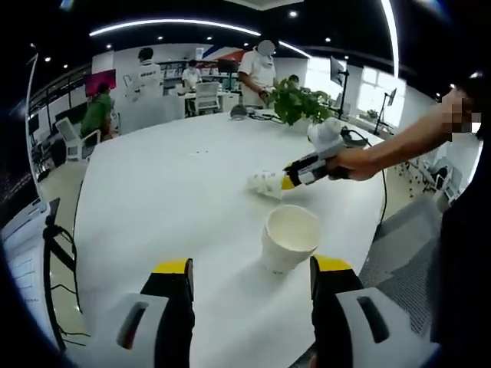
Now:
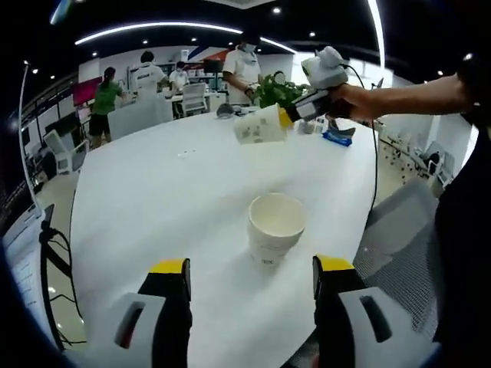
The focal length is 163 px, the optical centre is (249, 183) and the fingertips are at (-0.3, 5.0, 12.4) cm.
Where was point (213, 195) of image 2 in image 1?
[225, 200]
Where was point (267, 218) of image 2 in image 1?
[283, 231]
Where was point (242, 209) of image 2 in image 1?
[255, 217]
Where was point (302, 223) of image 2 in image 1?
[316, 238]
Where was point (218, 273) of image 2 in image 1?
[227, 280]
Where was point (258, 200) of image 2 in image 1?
[275, 212]
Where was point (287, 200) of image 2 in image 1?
[303, 214]
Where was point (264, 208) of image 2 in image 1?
[281, 220]
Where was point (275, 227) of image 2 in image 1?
[290, 240]
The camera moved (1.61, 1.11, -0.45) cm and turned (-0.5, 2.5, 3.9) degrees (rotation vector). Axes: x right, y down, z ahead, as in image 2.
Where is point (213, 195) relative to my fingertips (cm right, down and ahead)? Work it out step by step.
Match in image 1: (225, 200)
Lens distortion: small
Without the rotation = (225, 200) rotated by (0.5, -2.5, -3.9) degrees = (219, 201)
Parallax in x = 219 − 213 = 6 px, too small to triangulate
Depth by eye ≈ 37.9 cm
Right of the camera = (x − centre x) × depth ÷ focal length = (213 − 249) × 37.9 ÷ 163 = -8.4 cm
Down from the camera = (y − centre y) × depth ÷ focal length = (195 − 183) × 37.9 ÷ 163 = 2.8 cm
From the fingertips = (right, down, depth) − fingertips = (-8.4, 2.8, 37.9) − (-0.3, 5.0, 12.4) = (-8.1, -2.2, 25.5) cm
Would closing now pinch that exact spot? no
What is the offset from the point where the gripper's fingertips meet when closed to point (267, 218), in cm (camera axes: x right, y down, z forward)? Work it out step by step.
Match in image 1: (283, 231)
Lens distortion: too large to triangulate
Depth by eye ≈ 19.3 cm
Right of the camera ≈ 2.2 cm
Down from the camera ≈ 4.3 cm
From the fingertips = (right, down, depth) − fingertips = (2.2, 4.3, 19.3) − (-0.3, 5.0, 12.4) = (2.5, -0.7, 6.9) cm
Would closing now pinch that exact spot? no
